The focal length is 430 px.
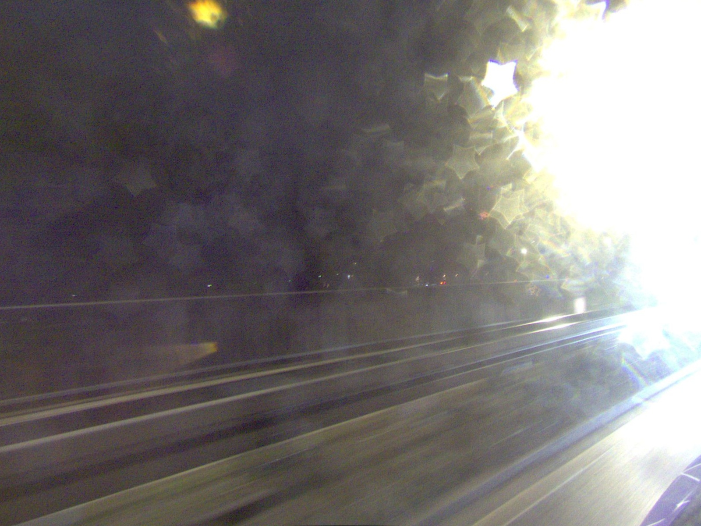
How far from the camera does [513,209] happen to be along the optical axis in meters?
10.4

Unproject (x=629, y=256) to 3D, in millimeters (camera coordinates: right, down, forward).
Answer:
(28042, -688, 43944)

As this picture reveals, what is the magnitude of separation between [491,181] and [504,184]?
2.69ft

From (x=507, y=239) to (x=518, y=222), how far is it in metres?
0.52

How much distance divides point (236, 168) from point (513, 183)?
230ft

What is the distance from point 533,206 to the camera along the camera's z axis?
33.9ft

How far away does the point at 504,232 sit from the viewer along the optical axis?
1167cm

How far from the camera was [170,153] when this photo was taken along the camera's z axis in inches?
464

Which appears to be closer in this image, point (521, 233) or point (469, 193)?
point (521, 233)

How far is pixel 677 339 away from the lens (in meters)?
7.14

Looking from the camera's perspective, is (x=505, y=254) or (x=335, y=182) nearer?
(x=505, y=254)

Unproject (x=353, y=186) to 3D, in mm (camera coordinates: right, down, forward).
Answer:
(94, -2482, 14630)

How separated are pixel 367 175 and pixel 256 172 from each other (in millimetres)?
63743

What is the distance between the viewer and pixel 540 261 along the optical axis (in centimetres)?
1214

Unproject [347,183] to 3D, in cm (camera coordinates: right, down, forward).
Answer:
(-9, -258, 1466)

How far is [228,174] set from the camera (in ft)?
255

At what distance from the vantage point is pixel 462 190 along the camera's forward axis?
11.9 meters

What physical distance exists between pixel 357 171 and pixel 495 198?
20.3 feet

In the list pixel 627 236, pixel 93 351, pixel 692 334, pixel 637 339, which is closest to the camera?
pixel 637 339

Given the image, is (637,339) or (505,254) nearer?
(637,339)

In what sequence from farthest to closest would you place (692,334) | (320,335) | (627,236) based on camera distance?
(627,236), (320,335), (692,334)

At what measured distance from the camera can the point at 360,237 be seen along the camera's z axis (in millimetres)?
14568

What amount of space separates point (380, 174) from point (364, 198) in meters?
1.07
